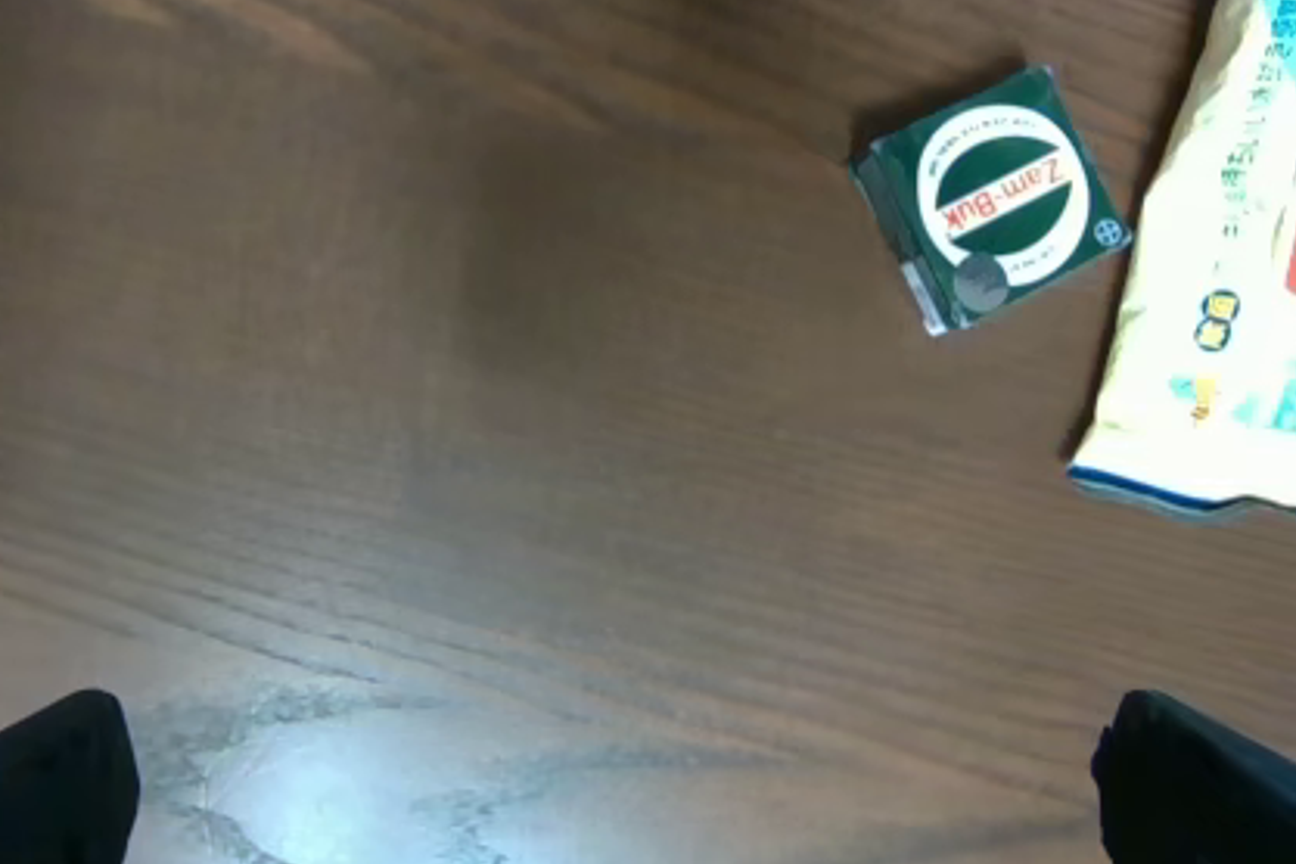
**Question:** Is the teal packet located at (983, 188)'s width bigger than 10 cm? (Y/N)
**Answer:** N.

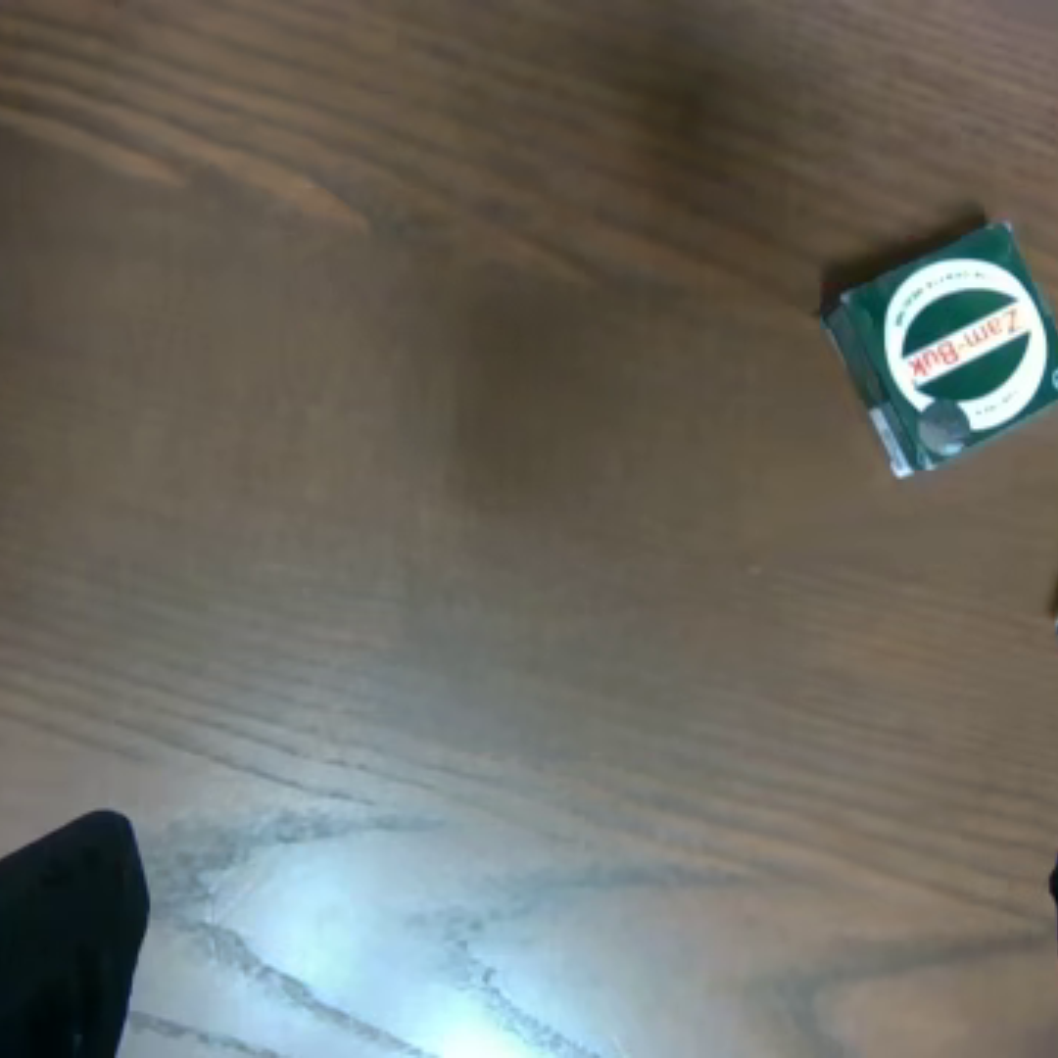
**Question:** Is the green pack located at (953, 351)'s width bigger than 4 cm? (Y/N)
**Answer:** Y.

